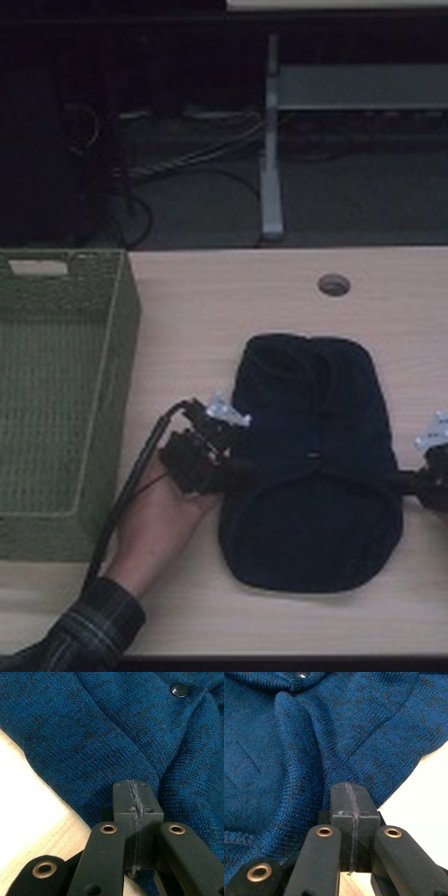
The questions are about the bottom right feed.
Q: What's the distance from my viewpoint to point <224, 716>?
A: ~137 millimeters
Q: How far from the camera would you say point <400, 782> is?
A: ~115 millimeters
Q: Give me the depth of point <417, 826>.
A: ~123 millimeters
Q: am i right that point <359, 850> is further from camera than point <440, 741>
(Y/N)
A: N
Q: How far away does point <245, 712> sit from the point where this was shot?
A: ~141 millimeters
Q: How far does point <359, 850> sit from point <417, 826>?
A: ~60 millimeters
